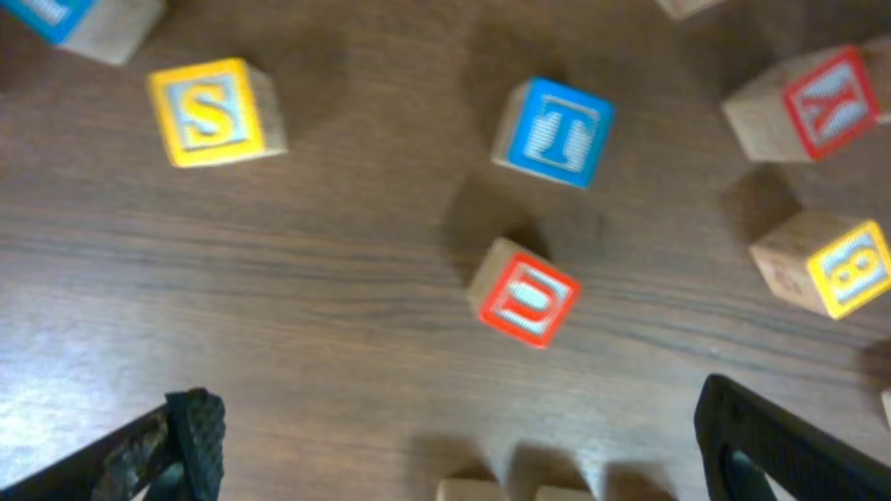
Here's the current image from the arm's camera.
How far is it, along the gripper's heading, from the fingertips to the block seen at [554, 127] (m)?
~0.089m.
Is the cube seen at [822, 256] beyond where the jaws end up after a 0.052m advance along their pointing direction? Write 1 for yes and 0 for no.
1
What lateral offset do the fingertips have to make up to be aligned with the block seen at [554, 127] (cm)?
Right: 3.8cm.
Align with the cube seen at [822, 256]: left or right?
Right.
